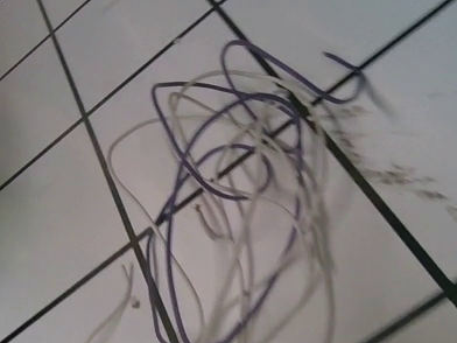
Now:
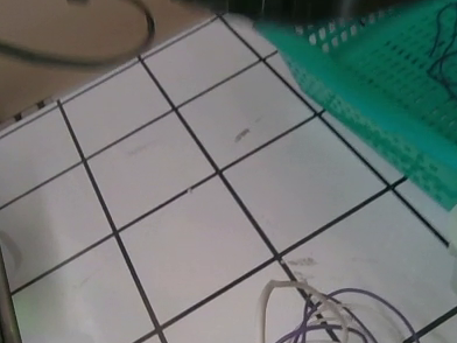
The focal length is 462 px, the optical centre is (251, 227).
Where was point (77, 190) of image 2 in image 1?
[44, 72]
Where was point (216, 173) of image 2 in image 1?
[212, 9]
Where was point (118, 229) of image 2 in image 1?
[87, 111]
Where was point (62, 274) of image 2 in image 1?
[25, 181]
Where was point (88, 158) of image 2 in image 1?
[56, 28]
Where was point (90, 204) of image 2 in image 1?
[57, 86]
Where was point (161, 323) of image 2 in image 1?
[137, 233]
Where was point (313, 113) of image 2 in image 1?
out of view
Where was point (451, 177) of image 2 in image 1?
out of view
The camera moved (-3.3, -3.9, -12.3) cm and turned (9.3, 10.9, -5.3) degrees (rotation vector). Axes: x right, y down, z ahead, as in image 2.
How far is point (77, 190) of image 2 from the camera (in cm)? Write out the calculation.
Same point in image 1: (44, 72)
Lens distortion: small
With the camera's turn undone = (44, 72) rotated by (-9.3, -10.9, 5.3) degrees = (-46, 117)
Parallax in x = -46 - 77 = -123 px
Pixels from centre = -46 - 251 = -297 px
Depth = (focal length × move right - pixels from centre × move ahead) / parallax = (462 × (-3.3) - (-297) × (-12.3)) / (-123) = (-1524.6 - 3653.1) / (-123) = -5177.7 / (-123) = 42.1 cm
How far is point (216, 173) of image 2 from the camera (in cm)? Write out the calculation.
Same point in image 1: (212, 9)
Lens distortion: small
With the camera's turn undone = (212, 9) rotated by (-9.3, -10.9, 5.3) degrees = (143, 83)
Parallax in y = 83 - 173 = -90 px
Pixels from centre = 83 - 227 = -144 px
Depth = (focal length × move down - pixels from centre × move ahead) / parallax = (462 × (-3.9) - (-144) × (-12.3)) / (-90) = (-1801.8 - 1771.2) / (-90) = -3573 / (-90) = 39.7 cm
